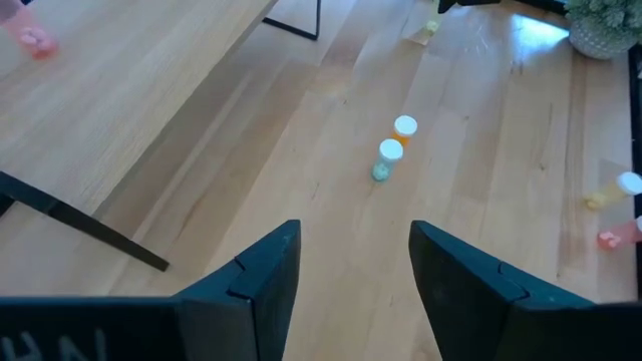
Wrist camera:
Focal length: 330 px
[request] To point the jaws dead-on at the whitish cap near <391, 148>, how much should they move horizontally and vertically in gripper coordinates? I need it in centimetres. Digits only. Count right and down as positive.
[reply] [6.7, 3.4]
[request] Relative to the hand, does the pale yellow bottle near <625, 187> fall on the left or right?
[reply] right
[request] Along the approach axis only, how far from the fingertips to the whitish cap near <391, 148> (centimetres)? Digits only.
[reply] 26.6
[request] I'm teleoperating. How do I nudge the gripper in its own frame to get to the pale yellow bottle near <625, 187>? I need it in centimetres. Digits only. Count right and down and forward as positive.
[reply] [33.8, 7.5, 25.3]
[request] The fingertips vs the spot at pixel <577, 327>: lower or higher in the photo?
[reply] higher
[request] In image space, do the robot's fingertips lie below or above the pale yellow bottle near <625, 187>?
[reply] below
